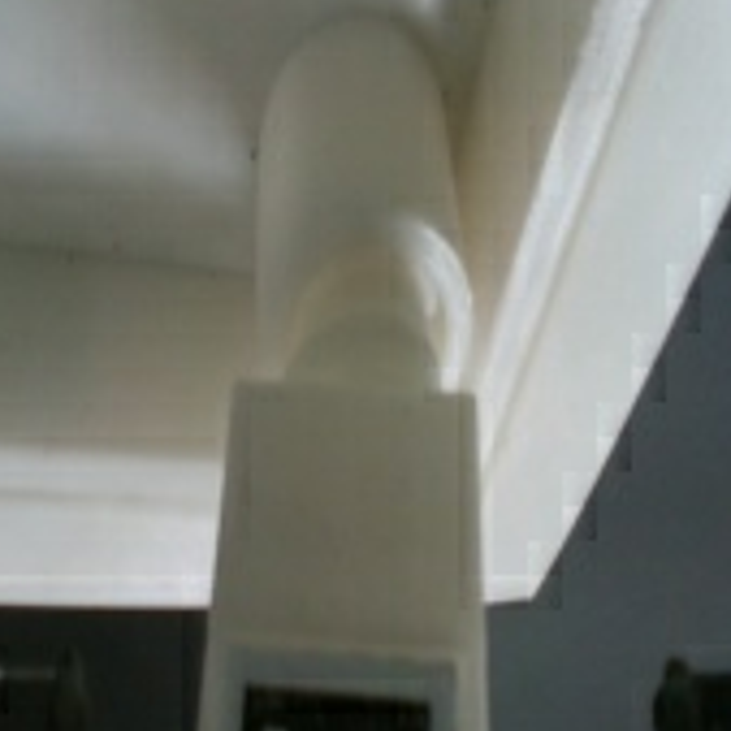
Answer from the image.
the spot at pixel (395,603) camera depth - 8 cm
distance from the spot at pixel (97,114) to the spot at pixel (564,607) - 16 cm
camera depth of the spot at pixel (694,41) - 8 cm
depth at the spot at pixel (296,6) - 11 cm
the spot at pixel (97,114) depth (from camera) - 11 cm
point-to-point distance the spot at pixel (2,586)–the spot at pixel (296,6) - 8 cm
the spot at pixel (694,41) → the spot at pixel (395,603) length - 5 cm
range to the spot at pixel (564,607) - 21 cm
